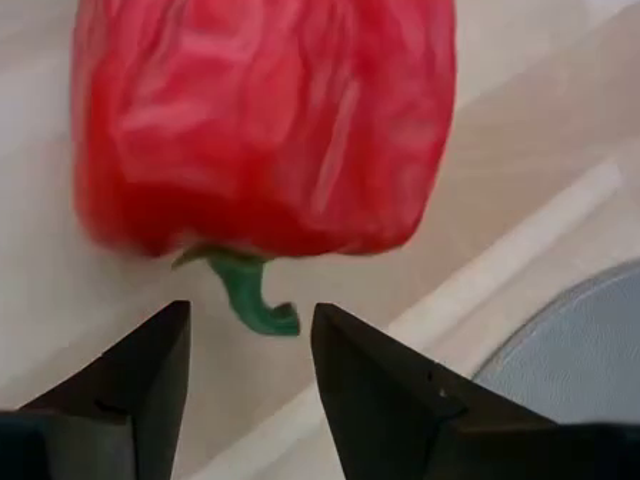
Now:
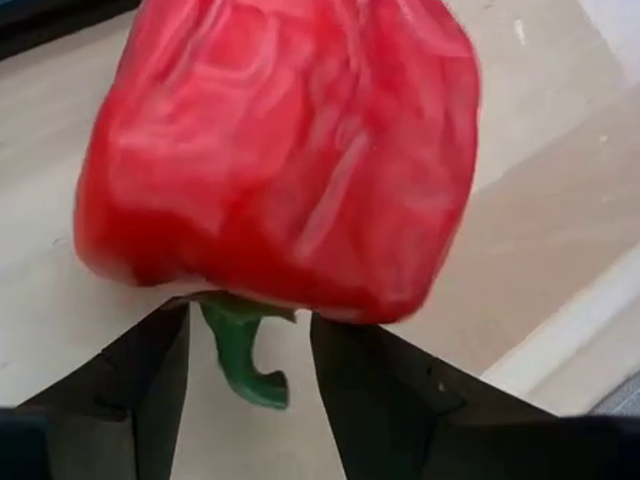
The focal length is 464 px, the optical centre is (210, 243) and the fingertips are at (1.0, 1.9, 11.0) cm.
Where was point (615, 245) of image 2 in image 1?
[563, 175]
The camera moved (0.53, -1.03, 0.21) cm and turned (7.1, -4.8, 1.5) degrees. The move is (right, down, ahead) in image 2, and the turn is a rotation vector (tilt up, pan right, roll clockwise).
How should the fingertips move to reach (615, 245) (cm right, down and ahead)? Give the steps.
Same point in image 1: (563, 175)
Lens distortion: small
Corrected for the turn = (563, 175) rotated by (-7.1, 4.8, -1.5) degrees = (622, 220)
Disparity in y = 220 − 245 = -25 px
Pixels from centre = 220 − 243 = -23 px
Depth = (focal length × move down − pixels from centre × move ahead) ÷ disparity = (464 × (-1.03) − (-23) × 0.21) ÷ (-25) = (-477.92 − (-4.83)) ÷ (-25) = -473.09 ÷ (-25) = 18.9 cm
Right of the camera ≈ 16.7 cm
Down from the camera ≈ 0.1 cm
Offset = (right, down, depth) − fingertips = (16.7, 0.1, 18.9) − (1.0, 1.9, 11.0) = (15.7, -1.8, 7.9) cm
Between the fingers? no
